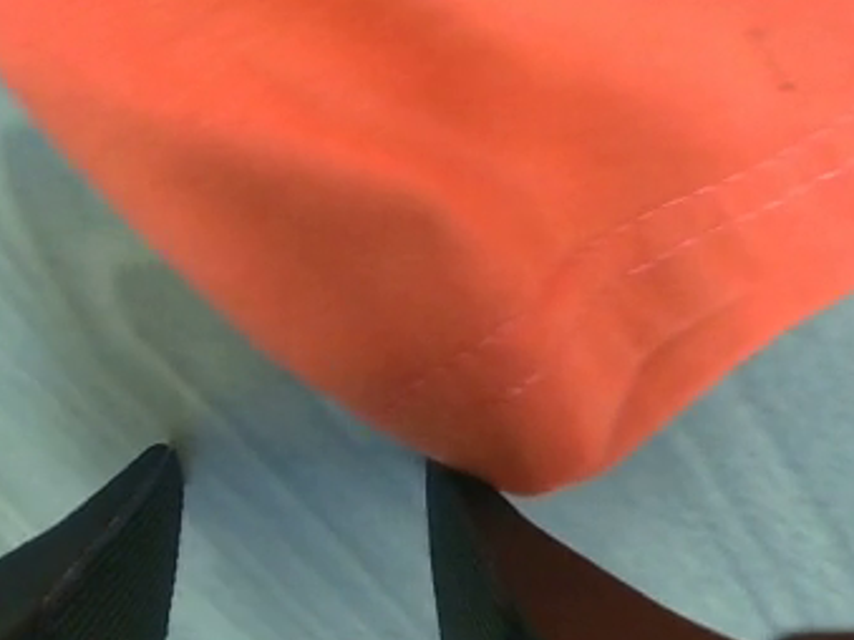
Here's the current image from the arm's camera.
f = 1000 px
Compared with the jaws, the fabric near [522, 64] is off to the right.
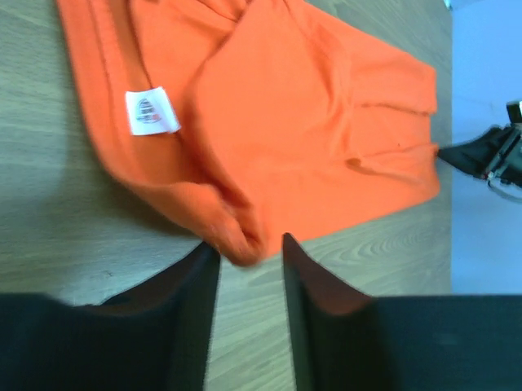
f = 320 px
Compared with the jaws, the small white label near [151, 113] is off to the left.
